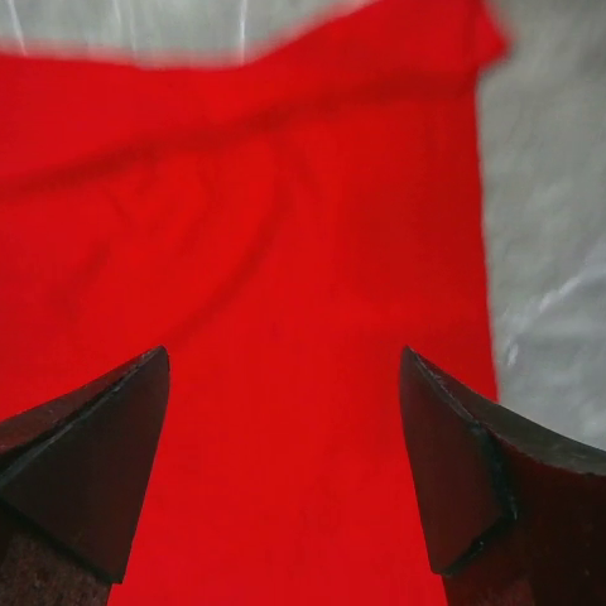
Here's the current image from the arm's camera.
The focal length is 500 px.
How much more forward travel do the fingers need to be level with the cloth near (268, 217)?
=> 12.3 centimeters
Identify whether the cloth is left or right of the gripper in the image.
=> Left
